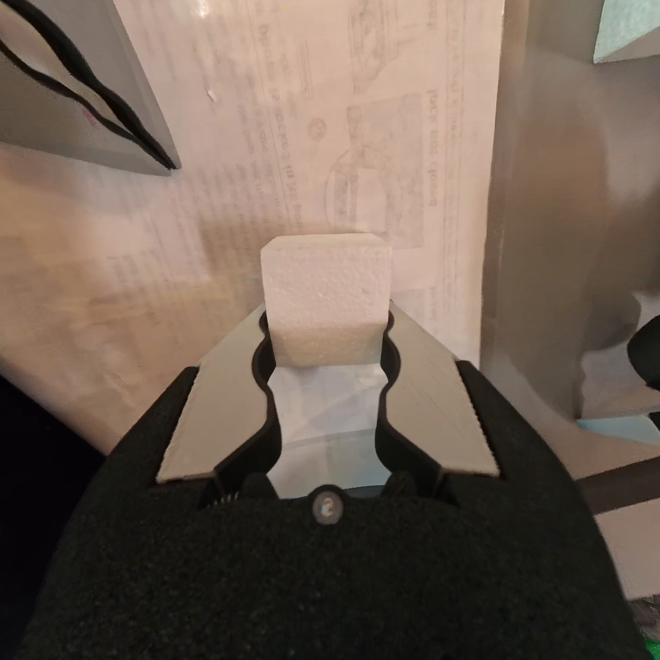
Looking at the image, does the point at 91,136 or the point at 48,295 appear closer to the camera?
the point at 91,136

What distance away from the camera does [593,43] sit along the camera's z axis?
0.114 metres

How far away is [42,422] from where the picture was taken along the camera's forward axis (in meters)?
0.164

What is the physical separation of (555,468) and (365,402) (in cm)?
12.5

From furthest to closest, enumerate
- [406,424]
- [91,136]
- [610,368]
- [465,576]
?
1. [610,368]
2. [91,136]
3. [406,424]
4. [465,576]

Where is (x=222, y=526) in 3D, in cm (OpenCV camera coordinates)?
(-1.9, 3.5, 4.9)

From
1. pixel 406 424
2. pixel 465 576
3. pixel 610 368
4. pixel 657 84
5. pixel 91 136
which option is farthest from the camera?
pixel 610 368

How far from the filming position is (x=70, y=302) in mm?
145

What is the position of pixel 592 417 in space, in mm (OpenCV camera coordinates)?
(178, 59, 188)

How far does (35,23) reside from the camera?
78 millimetres

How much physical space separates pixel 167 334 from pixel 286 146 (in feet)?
0.385

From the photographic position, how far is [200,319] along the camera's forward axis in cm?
15.6

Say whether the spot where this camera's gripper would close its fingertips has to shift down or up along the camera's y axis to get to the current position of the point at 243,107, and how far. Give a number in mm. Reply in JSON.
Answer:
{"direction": "up", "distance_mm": 84}

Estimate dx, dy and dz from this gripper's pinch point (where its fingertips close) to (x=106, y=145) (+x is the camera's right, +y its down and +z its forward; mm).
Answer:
(-79, -51, -55)

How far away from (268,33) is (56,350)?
7.44 inches

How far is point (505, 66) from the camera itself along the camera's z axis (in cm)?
11.7

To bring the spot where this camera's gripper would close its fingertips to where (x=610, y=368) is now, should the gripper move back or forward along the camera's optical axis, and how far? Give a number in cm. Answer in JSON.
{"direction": "forward", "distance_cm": 2.0}

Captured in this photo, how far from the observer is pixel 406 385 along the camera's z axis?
84 mm

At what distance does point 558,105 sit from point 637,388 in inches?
6.99

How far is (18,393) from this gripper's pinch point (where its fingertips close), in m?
0.186

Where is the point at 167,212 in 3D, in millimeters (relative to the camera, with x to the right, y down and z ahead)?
(-79, -58, 135)

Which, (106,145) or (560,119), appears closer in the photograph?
(106,145)

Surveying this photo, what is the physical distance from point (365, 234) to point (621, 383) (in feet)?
0.629

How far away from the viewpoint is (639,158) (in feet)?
0.426

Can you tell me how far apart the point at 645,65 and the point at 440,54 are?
0.284 feet

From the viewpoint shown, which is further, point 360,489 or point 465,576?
point 360,489

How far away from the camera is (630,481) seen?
8.30 inches
